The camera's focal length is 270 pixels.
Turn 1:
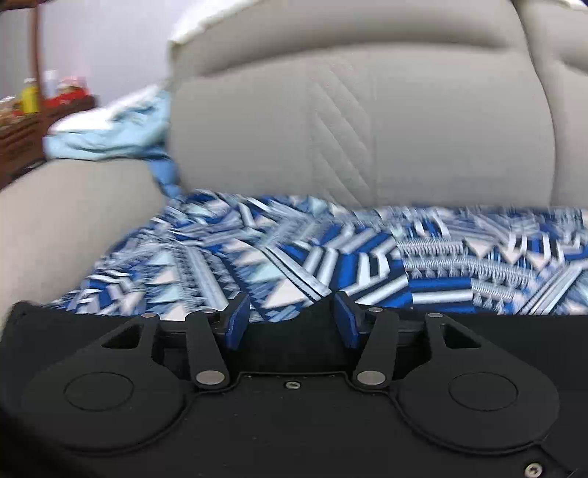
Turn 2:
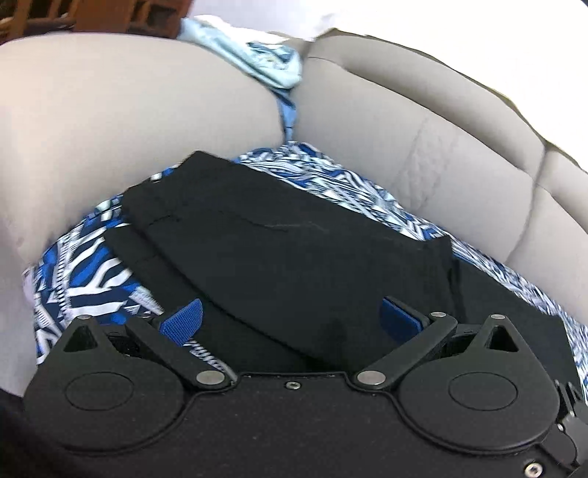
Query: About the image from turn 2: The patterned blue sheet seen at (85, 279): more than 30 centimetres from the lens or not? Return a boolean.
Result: False
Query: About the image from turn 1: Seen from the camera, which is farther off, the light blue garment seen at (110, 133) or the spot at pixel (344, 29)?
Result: The light blue garment seen at (110, 133) is more distant.
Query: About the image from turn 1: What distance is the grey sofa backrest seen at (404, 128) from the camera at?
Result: I'd estimate 31.9 centimetres.
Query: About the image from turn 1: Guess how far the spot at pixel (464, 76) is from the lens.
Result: Close to 28.2 centimetres.
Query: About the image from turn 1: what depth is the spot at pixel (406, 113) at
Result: Around 31.4 centimetres.
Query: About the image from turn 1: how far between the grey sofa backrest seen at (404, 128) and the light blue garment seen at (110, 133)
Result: ~53.5 centimetres
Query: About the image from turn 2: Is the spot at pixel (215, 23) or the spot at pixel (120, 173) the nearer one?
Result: The spot at pixel (120, 173) is in front.
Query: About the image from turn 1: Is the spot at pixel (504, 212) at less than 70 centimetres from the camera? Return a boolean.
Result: True
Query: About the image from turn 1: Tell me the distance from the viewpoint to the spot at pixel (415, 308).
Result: The camera is 17.0 centimetres from the spot at pixel (415, 308).
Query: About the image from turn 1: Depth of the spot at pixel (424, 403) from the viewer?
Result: 4.7 centimetres.
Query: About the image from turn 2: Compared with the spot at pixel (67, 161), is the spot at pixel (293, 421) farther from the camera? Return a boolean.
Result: False
